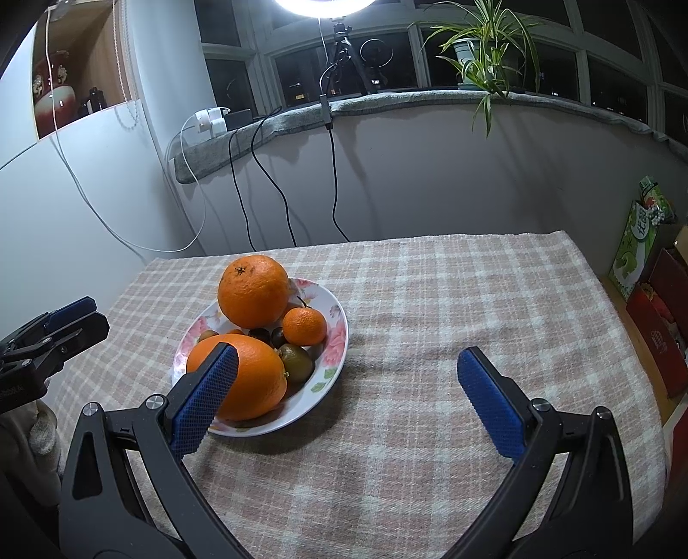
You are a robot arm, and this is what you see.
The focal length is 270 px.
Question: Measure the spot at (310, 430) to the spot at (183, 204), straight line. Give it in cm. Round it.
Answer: 66 centimetres

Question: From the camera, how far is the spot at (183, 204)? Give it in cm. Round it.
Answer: 60 centimetres

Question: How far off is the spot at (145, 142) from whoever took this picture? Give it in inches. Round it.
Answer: 18 inches

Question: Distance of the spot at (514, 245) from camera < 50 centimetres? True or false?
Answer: True

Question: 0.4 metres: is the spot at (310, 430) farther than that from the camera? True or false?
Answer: False

